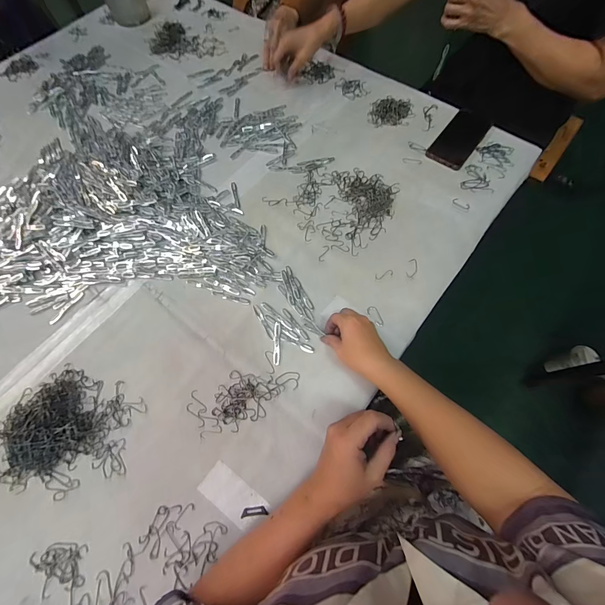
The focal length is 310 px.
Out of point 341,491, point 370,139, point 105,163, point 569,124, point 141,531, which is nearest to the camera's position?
point 341,491

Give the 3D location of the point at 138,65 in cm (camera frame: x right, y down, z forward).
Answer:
(-42.4, -61.5, 79.6)

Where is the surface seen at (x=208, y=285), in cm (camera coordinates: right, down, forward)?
(-16.7, -2.9, 54.3)

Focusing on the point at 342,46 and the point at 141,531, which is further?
the point at 342,46

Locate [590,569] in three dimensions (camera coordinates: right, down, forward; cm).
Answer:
(21.4, 19.8, 22.8)

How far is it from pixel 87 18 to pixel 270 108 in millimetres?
685

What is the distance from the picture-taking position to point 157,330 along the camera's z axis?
519 millimetres

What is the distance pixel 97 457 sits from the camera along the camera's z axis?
44.6cm

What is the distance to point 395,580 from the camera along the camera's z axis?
24.0cm

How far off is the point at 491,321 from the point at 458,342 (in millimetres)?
178

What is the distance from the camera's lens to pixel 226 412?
465mm

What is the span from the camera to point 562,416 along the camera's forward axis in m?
1.213

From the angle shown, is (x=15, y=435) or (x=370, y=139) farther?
(x=370, y=139)

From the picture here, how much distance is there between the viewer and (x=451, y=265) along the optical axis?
0.544 metres

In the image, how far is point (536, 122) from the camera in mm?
787

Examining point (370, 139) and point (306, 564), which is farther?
point (370, 139)

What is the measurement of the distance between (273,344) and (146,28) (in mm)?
991

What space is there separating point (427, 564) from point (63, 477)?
18.95 inches

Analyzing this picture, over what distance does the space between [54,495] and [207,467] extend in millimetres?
212

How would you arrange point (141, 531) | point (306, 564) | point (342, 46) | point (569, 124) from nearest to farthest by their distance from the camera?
point (306, 564), point (141, 531), point (569, 124), point (342, 46)

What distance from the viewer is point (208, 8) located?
2.945 ft

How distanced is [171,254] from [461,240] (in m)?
0.539

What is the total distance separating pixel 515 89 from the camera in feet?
2.447
